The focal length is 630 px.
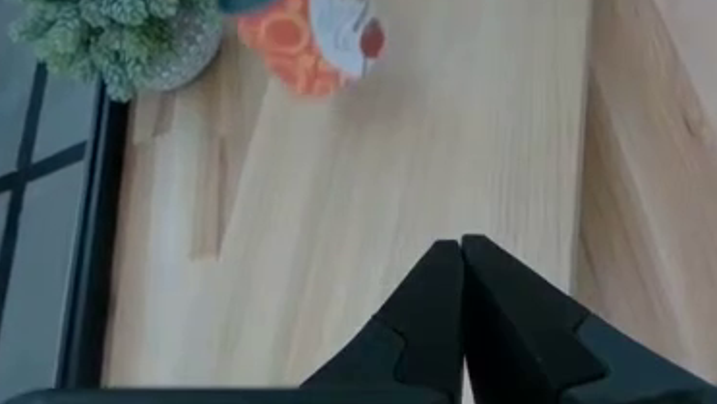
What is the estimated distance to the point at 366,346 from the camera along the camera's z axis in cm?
6.8

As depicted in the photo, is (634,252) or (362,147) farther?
(362,147)

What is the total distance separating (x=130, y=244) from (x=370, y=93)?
0.23 m

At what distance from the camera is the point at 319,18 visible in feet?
0.90

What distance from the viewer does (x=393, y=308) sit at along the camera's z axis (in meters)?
0.08

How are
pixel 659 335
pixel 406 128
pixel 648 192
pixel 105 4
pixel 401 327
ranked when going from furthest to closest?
pixel 105 4 → pixel 406 128 → pixel 648 192 → pixel 659 335 → pixel 401 327

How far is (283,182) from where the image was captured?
356 millimetres

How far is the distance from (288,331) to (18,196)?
2207mm

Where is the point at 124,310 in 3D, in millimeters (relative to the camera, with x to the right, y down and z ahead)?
(-158, 73, 443)

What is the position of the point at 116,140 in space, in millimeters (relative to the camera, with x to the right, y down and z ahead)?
(-191, -50, 507)

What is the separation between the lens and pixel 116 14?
0.40 metres

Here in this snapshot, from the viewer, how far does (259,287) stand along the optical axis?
0.34 m

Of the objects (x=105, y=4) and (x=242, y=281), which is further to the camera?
(x=105, y=4)

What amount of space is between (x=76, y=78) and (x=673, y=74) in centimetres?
38.9

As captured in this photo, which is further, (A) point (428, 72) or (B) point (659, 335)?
(A) point (428, 72)

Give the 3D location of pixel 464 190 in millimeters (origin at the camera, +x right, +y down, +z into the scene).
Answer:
(51, -6, 299)

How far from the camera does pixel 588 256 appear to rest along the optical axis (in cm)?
30.4

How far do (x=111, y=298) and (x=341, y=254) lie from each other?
0.21 m

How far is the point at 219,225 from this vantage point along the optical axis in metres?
0.43

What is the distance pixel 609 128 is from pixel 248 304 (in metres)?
0.21

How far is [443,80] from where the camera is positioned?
32.8cm

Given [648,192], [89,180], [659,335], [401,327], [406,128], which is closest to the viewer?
[401,327]

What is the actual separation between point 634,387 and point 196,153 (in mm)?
438
